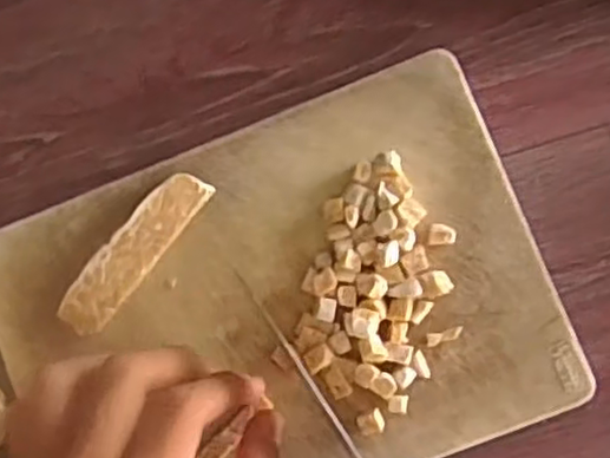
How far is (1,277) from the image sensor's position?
32.5 centimetres

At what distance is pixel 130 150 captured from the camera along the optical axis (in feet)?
1.11

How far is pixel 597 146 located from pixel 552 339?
8.0cm

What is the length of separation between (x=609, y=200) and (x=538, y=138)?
37 mm

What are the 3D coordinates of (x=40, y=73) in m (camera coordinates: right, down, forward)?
(-0.116, -0.068, 0.348)

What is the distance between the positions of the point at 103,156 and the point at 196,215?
0.05 meters

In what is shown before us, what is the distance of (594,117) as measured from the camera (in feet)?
1.09

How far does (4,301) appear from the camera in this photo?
0.33 metres

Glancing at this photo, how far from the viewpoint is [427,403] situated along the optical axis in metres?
0.31

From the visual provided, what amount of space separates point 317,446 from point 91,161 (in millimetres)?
152

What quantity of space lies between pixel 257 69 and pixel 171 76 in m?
0.04

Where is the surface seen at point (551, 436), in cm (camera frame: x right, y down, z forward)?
(9.5, 8.1, 31.6)

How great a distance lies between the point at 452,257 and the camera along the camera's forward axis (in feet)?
1.03

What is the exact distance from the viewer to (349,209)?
315 millimetres

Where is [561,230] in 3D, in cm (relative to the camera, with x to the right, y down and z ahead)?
(10.1, 0.1, 32.6)

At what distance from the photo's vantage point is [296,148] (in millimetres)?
326

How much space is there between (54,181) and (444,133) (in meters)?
0.16

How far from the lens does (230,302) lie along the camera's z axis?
319 mm
